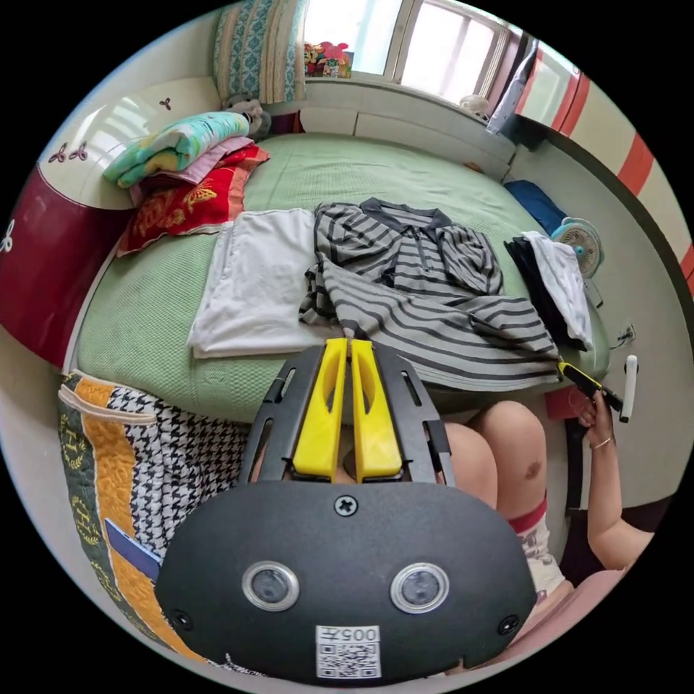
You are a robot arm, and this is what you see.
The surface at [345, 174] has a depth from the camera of 22 inches.
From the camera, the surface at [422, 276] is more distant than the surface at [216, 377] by 5 inches.
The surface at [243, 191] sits 18 inches from the camera.
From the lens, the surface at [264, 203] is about 18 inches away.
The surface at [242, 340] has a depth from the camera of 12 inches.
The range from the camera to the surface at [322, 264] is 13 inches.
